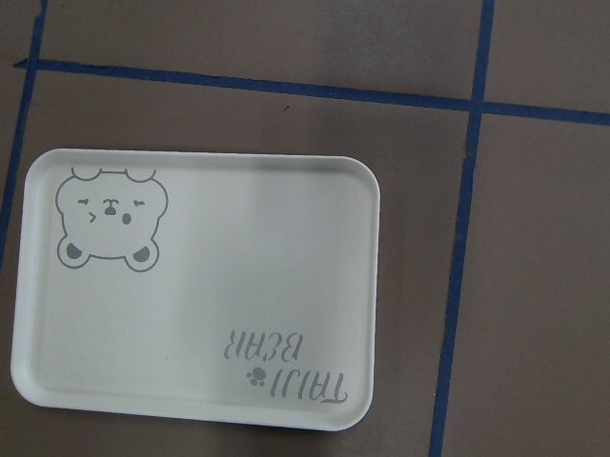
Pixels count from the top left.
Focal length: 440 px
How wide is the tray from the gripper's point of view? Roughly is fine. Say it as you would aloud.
Thirty-one centimetres

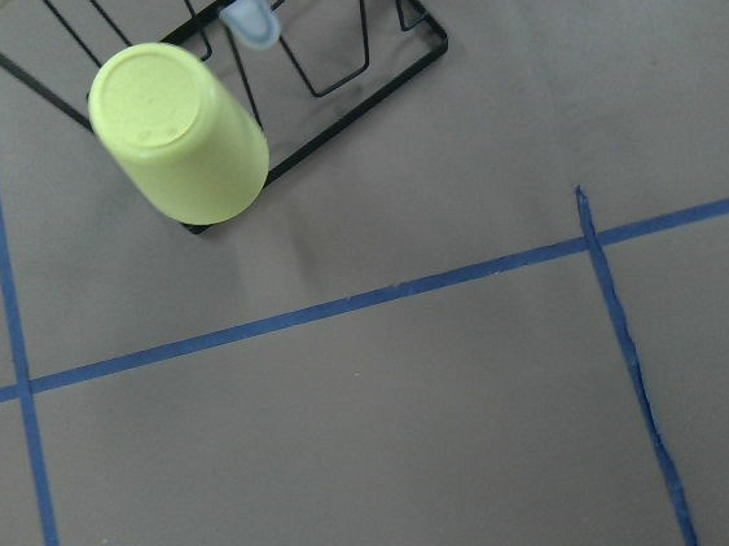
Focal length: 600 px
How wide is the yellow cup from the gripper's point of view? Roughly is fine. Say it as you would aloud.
Six centimetres

